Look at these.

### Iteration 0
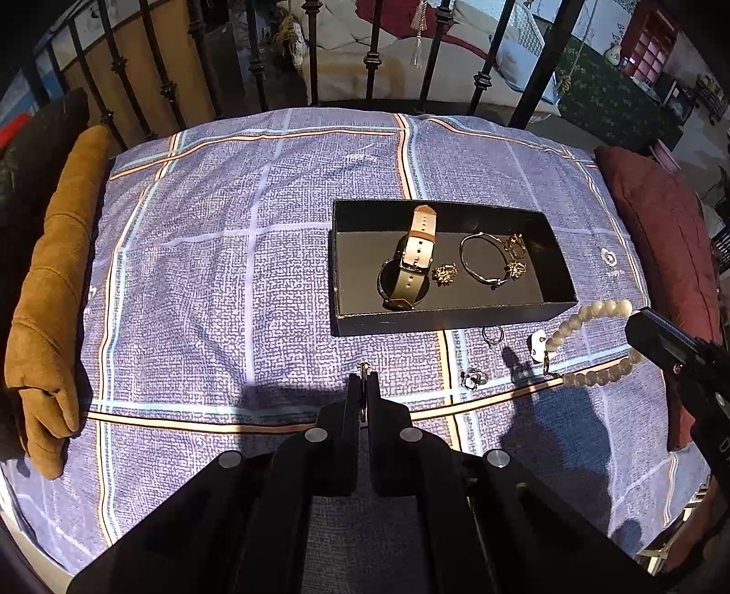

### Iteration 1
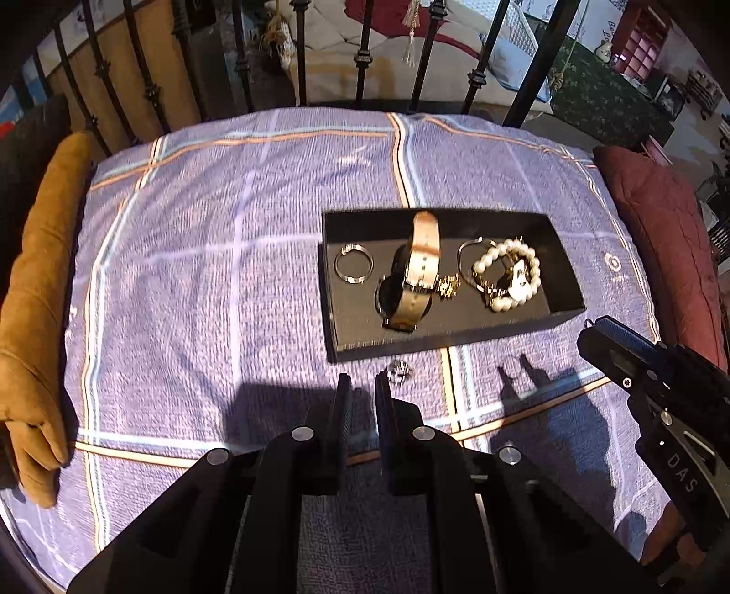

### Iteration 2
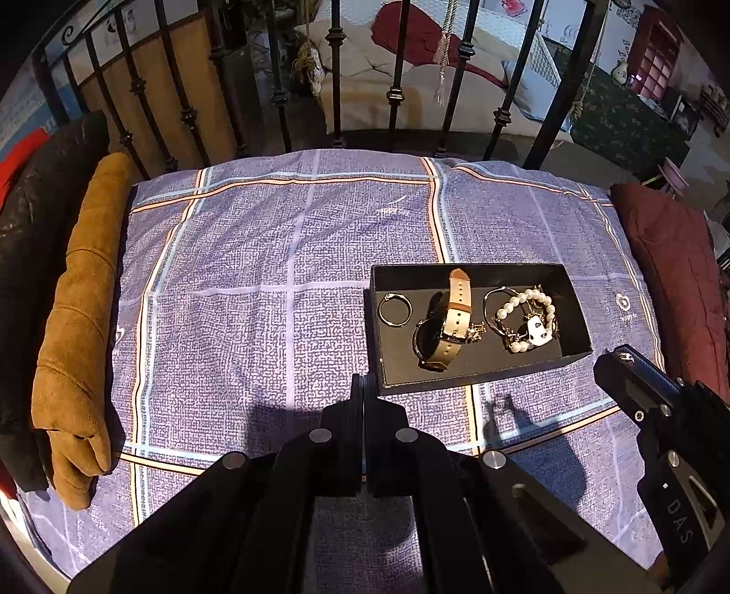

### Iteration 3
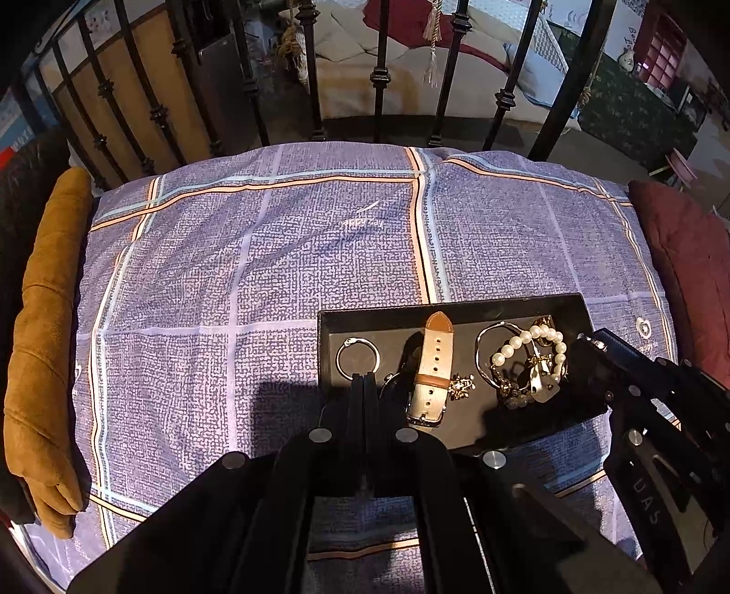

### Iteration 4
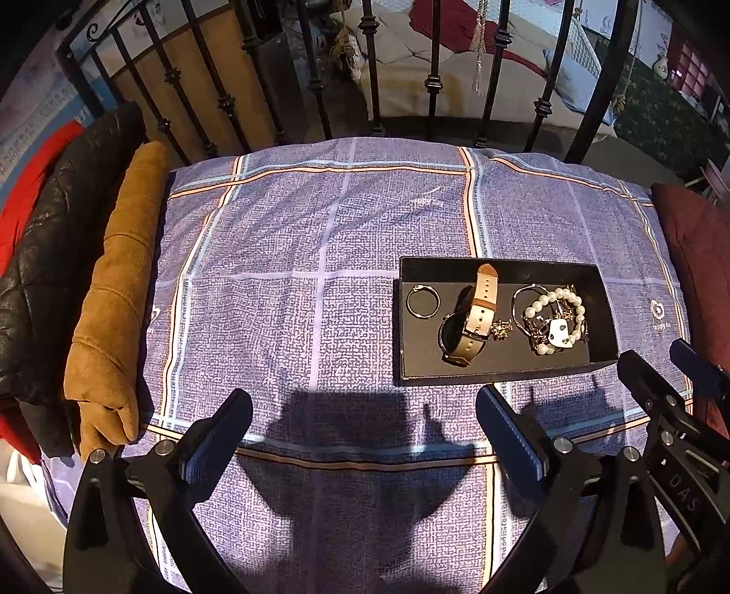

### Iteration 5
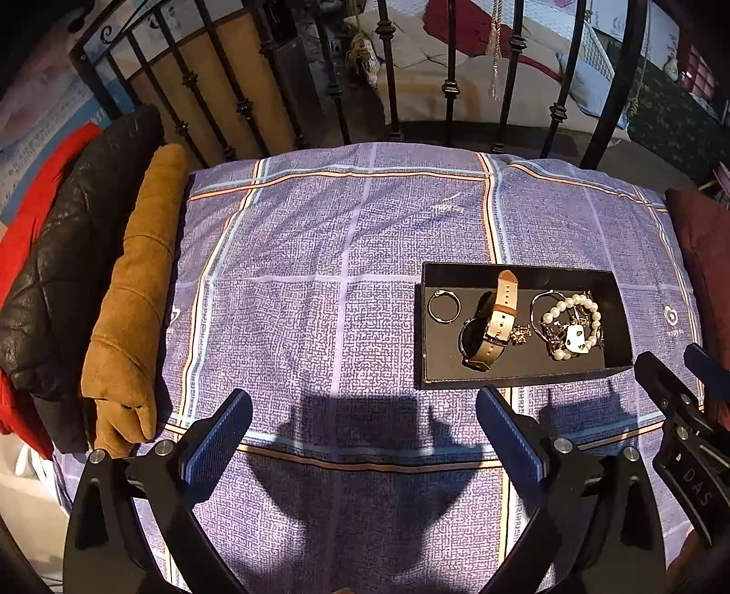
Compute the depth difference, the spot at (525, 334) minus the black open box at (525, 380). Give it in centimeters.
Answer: Depth-wise, the spot at (525, 334) exceeds the black open box at (525, 380) by 4 cm.
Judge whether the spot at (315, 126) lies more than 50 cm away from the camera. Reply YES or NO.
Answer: YES
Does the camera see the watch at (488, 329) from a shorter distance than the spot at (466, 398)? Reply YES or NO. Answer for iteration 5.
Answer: YES
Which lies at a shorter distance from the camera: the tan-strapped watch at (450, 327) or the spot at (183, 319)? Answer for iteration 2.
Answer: Of the tan-strapped watch at (450, 327) and the spot at (183, 319), the shallower in depth is the tan-strapped watch at (450, 327).
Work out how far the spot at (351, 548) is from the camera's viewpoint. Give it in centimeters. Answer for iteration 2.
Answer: In camera coordinates, the spot at (351, 548) has a depth of 15 cm.
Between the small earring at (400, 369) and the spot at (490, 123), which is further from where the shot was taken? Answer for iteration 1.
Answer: Of the spot at (490, 123) and the small earring at (400, 369), the one with the larger depth is the spot at (490, 123).
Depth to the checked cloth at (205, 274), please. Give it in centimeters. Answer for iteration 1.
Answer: The range from the camera to the checked cloth at (205, 274) is 19 cm.
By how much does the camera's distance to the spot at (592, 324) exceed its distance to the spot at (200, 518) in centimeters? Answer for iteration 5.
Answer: The front-to-back separation from the spot at (200, 518) back to the spot at (592, 324) is 4 cm.
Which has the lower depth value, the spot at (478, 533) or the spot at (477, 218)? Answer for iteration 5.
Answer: The nearer to the camera, of the spot at (478, 533) and the spot at (477, 218), is the spot at (478, 533).
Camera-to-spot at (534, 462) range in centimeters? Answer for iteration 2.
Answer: Seen from the camera, the spot at (534, 462) lies at a depth of 18 cm.
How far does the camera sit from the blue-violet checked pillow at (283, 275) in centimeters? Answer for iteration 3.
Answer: The z-distance from the camera to the blue-violet checked pillow at (283, 275) is 21 cm.
